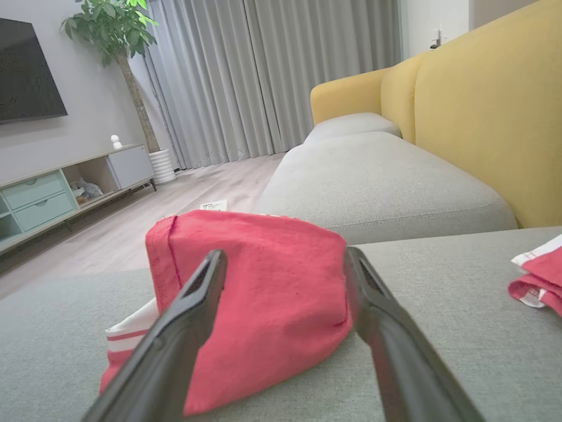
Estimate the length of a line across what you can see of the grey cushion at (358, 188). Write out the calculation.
Actual size: about 51.5 cm
Edge pixels: (259, 198), (474, 177)
Apparent size = sqrt((474 - 259)^2 + (198 - 177)^2) = 216 px
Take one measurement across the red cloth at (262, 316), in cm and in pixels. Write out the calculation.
Actual size: about 13.1 cm
Edge pixels: (236, 212), (279, 382)
Apparent size = sqrt((279 - 236)^2 + (382 - 212)^2) = 175 px
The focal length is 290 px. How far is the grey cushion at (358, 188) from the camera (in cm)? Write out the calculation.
Distance = focal length * actual size / apparent size = 290 * 51.5 / 216 = 69.1 cm
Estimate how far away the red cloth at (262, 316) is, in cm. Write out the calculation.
Distance = focal length * actual size / apparent size = 290 * 13.1 / 175 = 21.7 cm
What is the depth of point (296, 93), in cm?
336.3
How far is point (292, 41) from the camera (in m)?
3.14
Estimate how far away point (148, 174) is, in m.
2.89
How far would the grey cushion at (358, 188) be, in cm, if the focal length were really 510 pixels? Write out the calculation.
Distance = focal length * actual size / apparent size = 510 * 51.5 / 216 = 121.6 cm
